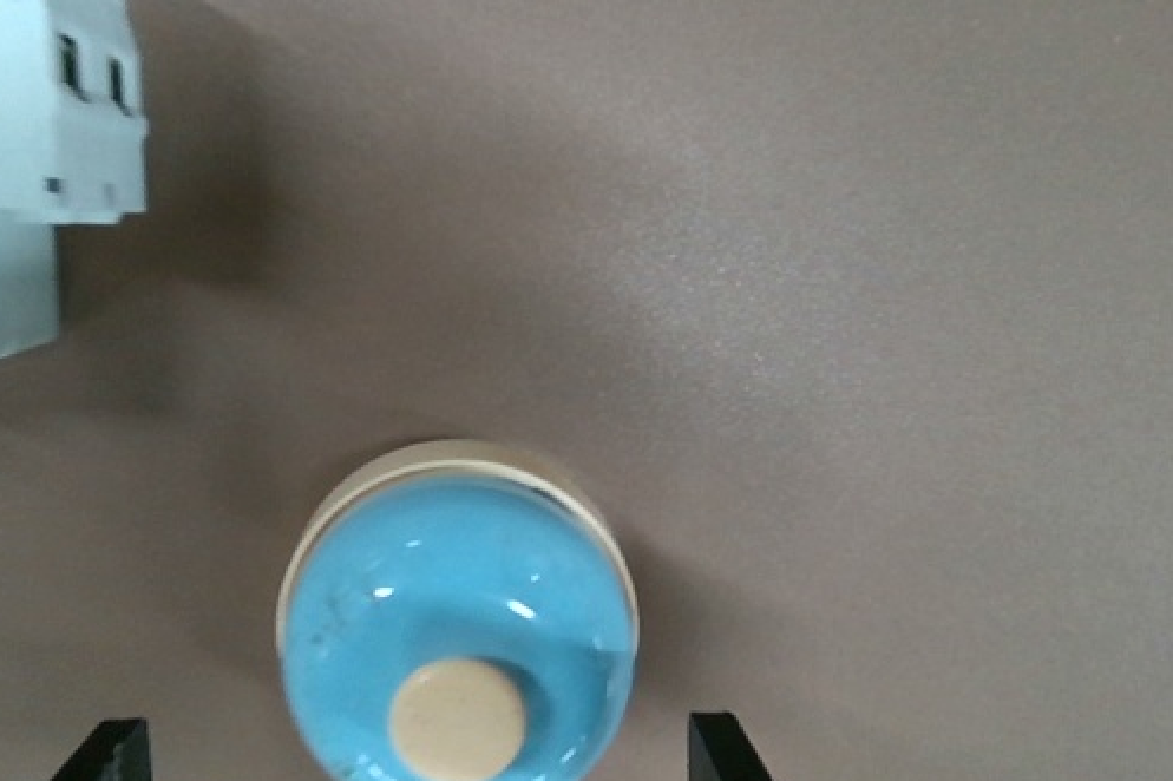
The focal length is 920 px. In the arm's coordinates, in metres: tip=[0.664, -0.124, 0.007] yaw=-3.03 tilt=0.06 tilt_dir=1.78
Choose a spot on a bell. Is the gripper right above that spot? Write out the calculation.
Bell: pixel (456, 666)
Going straight down, the gripper lands at: (419, 732)
Gap right in the picture ≈ 0.007 m
Gap up in the picture ≈ 0.025 m
Picture right, in the arm's axes = (cos(yaw), sin(yaw)) = (cos(-3.03), sin(-3.03)) = (-0.994, -0.111)
Picture up, in the arm's axes = (-sin(yaw), cos(yaw)) = (0.111, -0.994)
Move = gap right × picture right + gap up × picture up = 0.007 × (-0.994, -0.111) + 0.025 × (0.111, -0.994) = (-0.004, -0.026) m
Target = tip + move = (0.664, -0.124) + (-0.004, -0.026) = (0.660, -0.150) m
Length of the move = √((-0.004)² + (-0.026)²) = 0.026 m
Lined up (within 0.02 m)? 0.026 ≥ 0.02, so no
